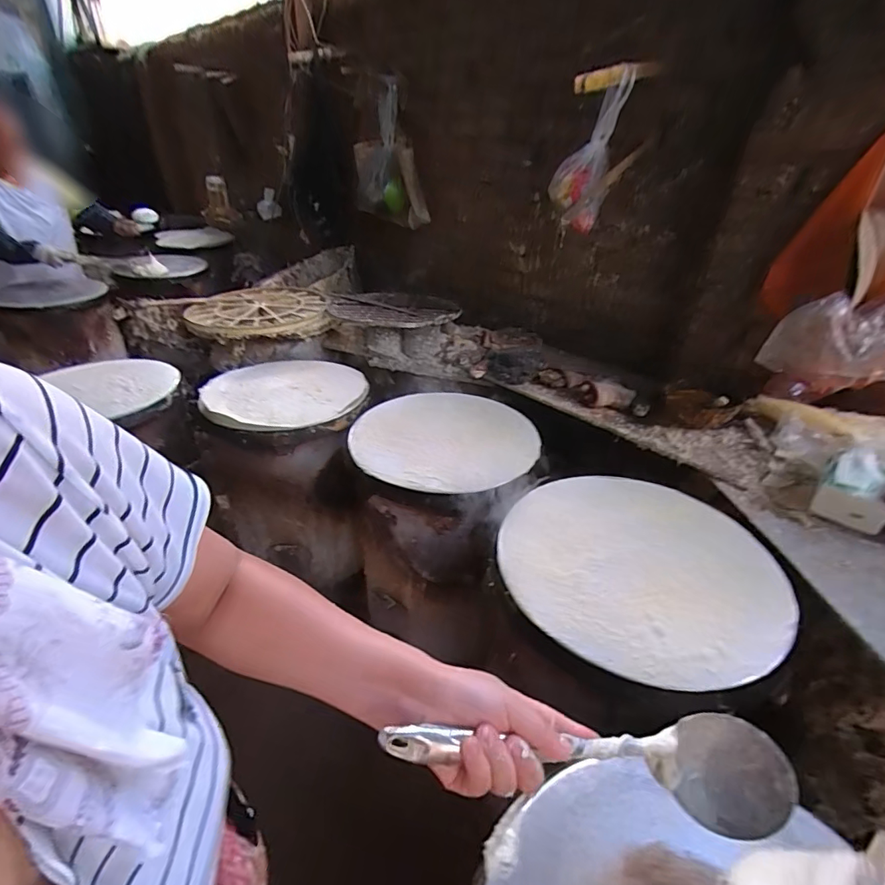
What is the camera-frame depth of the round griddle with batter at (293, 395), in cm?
112.1
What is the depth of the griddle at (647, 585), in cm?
66.1
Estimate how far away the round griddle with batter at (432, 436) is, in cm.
96.4
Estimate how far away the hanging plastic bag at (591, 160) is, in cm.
108.5
